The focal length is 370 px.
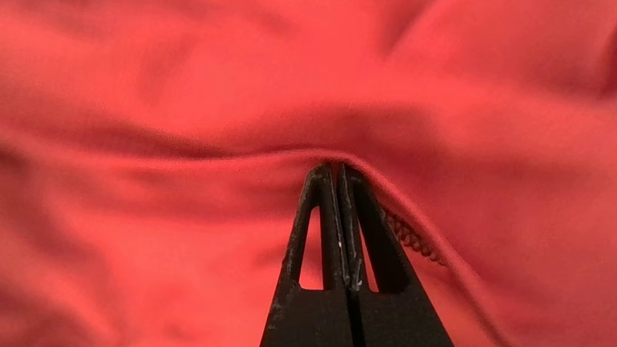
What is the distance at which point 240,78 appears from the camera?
120 millimetres

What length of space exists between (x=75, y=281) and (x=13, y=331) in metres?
0.031

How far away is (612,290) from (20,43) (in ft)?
0.704

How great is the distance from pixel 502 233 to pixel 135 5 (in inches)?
5.74

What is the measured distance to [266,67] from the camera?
120 mm

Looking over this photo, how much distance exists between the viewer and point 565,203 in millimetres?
121

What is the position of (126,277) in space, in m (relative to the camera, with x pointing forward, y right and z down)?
(0.129, -0.065, 0.037)

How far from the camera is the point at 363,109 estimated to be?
11.7 centimetres

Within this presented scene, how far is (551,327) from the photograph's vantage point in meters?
0.130

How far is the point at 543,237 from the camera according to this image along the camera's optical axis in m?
0.125

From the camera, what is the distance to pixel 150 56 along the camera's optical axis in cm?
11.9

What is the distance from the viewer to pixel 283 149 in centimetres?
12.4

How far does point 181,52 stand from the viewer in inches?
4.79

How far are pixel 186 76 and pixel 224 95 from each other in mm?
15

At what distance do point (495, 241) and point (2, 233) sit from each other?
17.5cm

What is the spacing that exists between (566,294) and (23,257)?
194 millimetres

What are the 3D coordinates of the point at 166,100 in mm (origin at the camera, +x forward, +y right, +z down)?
(120, -47, -24)

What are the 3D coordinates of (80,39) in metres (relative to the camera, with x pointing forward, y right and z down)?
(0.117, -0.074, -0.044)
